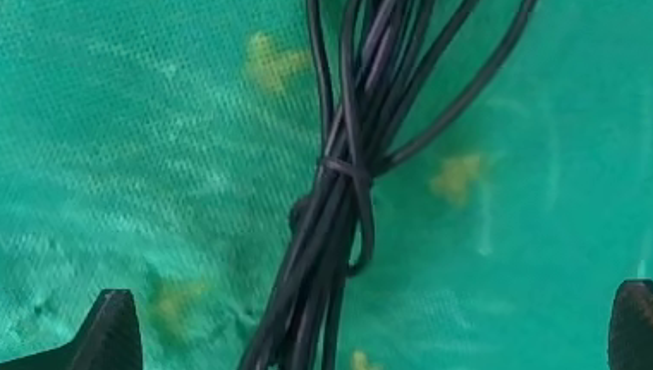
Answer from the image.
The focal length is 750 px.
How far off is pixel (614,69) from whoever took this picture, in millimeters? 199
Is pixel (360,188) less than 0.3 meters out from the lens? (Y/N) Y.
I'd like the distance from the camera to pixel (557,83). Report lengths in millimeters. 194
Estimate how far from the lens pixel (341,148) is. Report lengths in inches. 7
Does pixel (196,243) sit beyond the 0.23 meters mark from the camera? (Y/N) N.
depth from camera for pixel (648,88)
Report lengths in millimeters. 204
